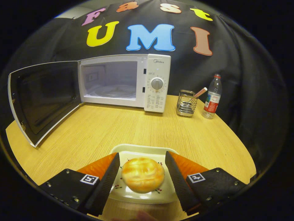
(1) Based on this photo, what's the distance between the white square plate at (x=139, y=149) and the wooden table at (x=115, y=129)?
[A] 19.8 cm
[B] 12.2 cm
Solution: [B]
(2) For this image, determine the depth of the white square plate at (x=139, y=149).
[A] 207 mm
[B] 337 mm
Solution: [A]
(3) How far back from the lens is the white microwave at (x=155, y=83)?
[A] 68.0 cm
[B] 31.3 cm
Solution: [B]
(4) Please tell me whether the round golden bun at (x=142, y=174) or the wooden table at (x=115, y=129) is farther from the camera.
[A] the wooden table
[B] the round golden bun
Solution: [A]
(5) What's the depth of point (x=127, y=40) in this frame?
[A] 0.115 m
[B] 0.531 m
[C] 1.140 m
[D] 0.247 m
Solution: [B]
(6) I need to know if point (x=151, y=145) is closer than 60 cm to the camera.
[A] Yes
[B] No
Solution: [A]
